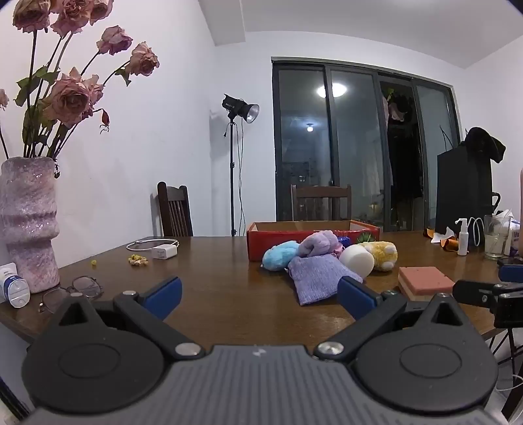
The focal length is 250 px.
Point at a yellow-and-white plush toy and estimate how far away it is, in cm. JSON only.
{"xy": [384, 253], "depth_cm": 42.6}
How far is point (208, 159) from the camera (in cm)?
212.6
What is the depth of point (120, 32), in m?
0.285
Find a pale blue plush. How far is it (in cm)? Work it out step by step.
Pixel: (277, 259)
Edges: (262, 264), (297, 250)
Apparent size = √((297 − 262)² + (264 − 250)²) = 38 px
Real size ≈ 7.5 cm
Distance from the camera = focal length × real size / apparent size = 250 × 7.5 / 38 = 49.3 cm
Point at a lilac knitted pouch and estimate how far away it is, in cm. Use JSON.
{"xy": [316, 276], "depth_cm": 35.8}
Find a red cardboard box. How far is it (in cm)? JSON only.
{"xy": [262, 235], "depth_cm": 55.4}
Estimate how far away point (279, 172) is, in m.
2.348
